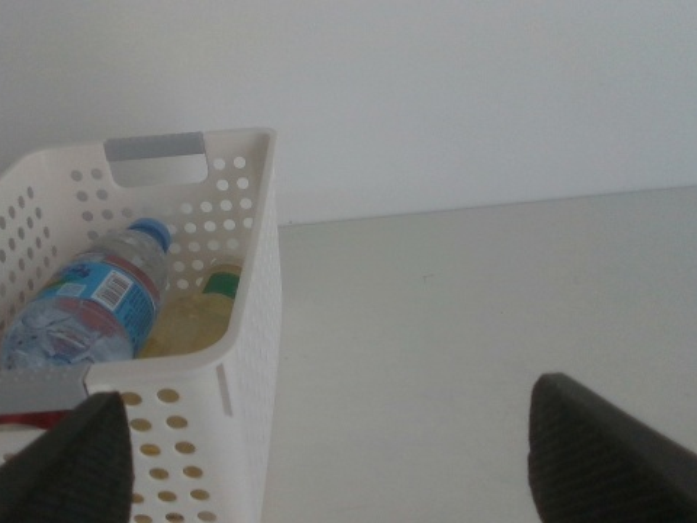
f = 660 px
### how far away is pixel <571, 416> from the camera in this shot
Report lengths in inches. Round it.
4 inches or so.

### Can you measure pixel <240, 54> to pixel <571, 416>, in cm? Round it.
Roughly 53 centimetres.

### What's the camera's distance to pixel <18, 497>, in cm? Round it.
Its depth is about 8 centimetres.

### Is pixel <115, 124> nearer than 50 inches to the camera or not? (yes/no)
yes

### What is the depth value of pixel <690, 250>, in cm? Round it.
Around 55 centimetres.

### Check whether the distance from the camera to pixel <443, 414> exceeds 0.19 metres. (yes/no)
yes

